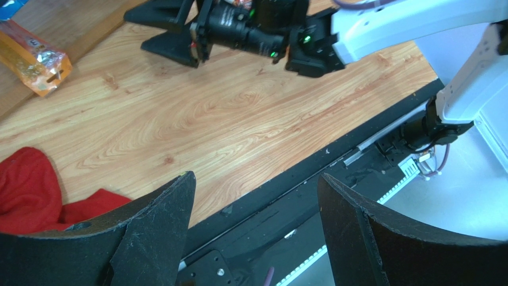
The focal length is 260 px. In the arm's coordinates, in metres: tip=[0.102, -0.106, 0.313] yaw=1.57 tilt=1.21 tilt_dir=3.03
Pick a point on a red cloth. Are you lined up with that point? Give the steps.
Red cloth: pixel (34, 213)
Where the gripper would land if lowered straight down: (202, 211)
Offset right in the picture ≈ -0.219 m
Offset up in the picture ≈ -0.013 m
Picture right, in the arm's axes = (cos(yaw), sin(yaw)) = (cos(1.57), sin(1.57)) = (0.001, 1.000)
Picture up, in the arm's axes = (-sin(yaw), cos(yaw)) = (-1.000, 0.001)
Move = offset right × picture right + offset up × picture up = -0.219 × (0.001, 1.000) + (-0.013) × (-1.000, 0.001) = (0.013, -0.219) m
Target = tip + move = (0.102, -0.106) + (0.013, -0.219) = (0.115, -0.325) m
Distance to move = √(0.013² + (-0.219)²) = 0.219 m
Lined up (within 0.02 m)? 0.219 ≥ 0.02, so no
